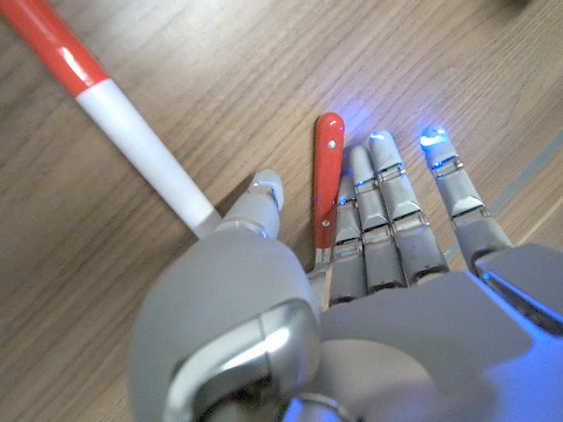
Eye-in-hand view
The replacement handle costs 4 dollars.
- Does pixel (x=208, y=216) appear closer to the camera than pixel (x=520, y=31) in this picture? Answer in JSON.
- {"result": true}
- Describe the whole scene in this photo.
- A silver-grey robotic hand reaches over a wood-grain surface, with blue light shining on its fingers. A slim red handle with metal rivets lies beside the fingers, and a red and white rod lies to the left.
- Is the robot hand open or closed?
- The robot hand is open, with its fingers extended.
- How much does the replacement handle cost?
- The replacement handle costs 4 dollars.
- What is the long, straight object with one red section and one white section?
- A red and white rod
